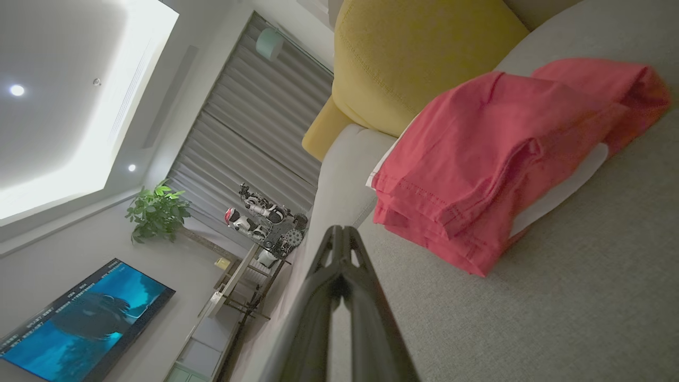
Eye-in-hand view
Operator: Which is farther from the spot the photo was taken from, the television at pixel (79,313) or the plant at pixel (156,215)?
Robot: plant
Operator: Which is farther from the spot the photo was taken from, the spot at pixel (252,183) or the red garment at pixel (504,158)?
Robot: spot at pixel (252,183)
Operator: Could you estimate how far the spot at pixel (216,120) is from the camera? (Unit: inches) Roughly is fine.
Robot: 142
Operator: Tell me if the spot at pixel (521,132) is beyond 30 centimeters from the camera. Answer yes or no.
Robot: no
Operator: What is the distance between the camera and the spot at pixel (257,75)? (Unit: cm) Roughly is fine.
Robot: 343
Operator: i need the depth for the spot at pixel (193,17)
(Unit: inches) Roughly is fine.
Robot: 111
